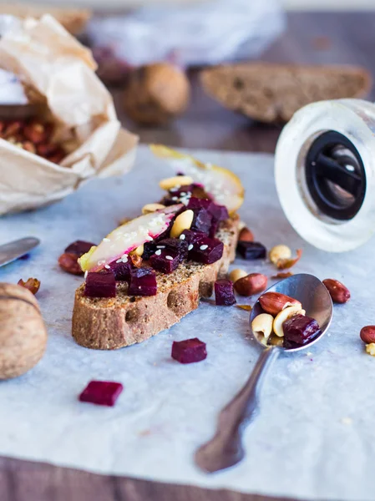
Operator: Width of the open-faced sandwich please.
Robot: 51 mm
Operator: What's the real length of the dark crusty bread at pixel (x=281, y=88), longest dimension?
Robot: 115 mm
Operator: Which is farther away in this picture, the dark crusty bread at pixel (x=281, y=88) or the metal spoon at pixel (x=250, y=391)?
Robot: the dark crusty bread
Operator: Check whether the width of the nut pile at pixel (x=283, y=322) is under 60 mm.
Robot: yes
Operator: Distance of the open-faced sandwich from the lens?
Robot: 460 mm
Operator: Estimate, in the real 3D scene, the distance from the dark crusty bread at pixel (x=281, y=88) to the nut pile at pixel (x=283, y=322).
Robot: 300 mm
Operator: How long would a straight line from the pear slice at pixel (x=128, y=238) to the open-faced sandwich at pixel (x=159, y=258) be?
Robot: 18 mm
